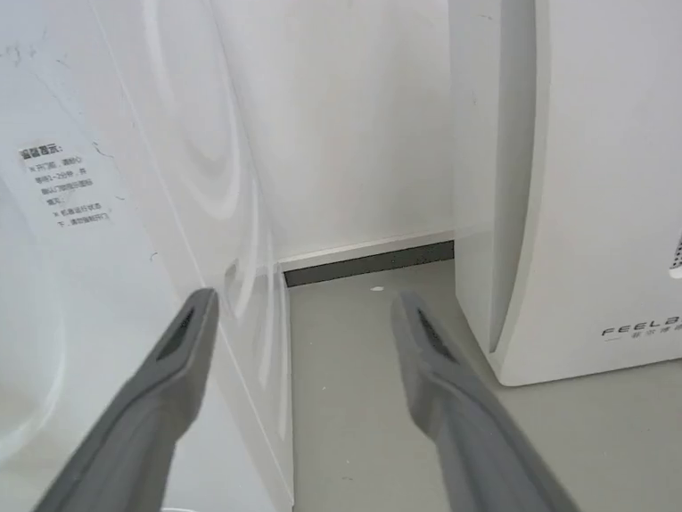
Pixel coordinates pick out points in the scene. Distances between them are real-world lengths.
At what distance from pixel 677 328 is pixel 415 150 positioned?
450 mm

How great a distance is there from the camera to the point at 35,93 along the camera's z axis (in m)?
0.200

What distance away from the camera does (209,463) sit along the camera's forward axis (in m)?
0.369

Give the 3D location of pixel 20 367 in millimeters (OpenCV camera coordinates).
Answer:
(-253, 87, 315)

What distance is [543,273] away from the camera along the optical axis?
1.639 ft

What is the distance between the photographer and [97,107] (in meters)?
0.218

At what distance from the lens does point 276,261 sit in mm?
814

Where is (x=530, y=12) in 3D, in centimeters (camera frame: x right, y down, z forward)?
(15.8, -20.5, 39.0)

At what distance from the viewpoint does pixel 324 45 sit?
681mm

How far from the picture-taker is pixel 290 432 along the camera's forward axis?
590mm

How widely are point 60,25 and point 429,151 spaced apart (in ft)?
2.155

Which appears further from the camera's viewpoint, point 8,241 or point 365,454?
point 365,454

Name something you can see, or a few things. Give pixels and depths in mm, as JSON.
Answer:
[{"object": "white FEELBIRD appliance", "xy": [620, 183], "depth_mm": 442}]

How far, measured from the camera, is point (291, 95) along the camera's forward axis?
0.715 meters

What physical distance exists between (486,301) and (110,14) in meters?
0.525

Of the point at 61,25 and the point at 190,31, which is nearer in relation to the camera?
the point at 61,25

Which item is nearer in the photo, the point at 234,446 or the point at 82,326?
the point at 82,326

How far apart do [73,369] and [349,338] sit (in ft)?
1.725
